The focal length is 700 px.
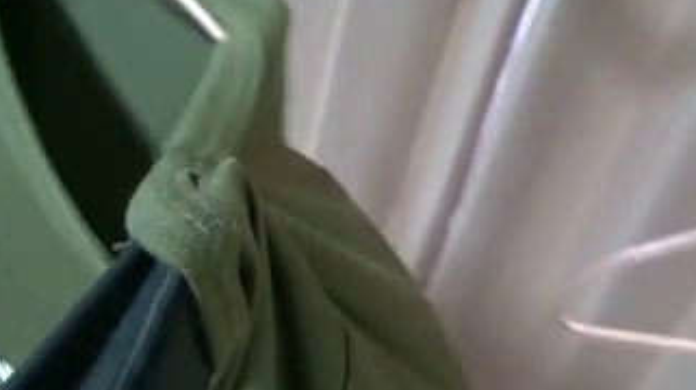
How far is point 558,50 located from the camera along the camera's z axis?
0.569 meters

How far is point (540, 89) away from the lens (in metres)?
0.593

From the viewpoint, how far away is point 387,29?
0.675 meters

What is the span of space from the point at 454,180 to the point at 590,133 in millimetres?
160

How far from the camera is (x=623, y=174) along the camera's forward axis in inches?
22.56

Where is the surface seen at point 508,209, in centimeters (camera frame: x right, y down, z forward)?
(15.7, 1.3, 67.2)

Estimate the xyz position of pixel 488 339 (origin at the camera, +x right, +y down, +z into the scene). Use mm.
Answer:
(158, 160, 767)

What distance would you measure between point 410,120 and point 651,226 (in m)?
0.256

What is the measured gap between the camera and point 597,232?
0.614m

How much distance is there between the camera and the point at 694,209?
543 mm

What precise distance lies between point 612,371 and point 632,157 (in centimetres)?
23.8

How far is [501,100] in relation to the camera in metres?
0.621

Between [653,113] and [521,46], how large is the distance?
124mm

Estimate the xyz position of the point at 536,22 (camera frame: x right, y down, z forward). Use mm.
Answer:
(155, -141, 567)

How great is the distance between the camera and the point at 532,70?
0.589 m

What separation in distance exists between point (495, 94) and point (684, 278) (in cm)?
23.2

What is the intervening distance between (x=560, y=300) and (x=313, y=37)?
362 millimetres

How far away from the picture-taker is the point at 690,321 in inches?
23.21
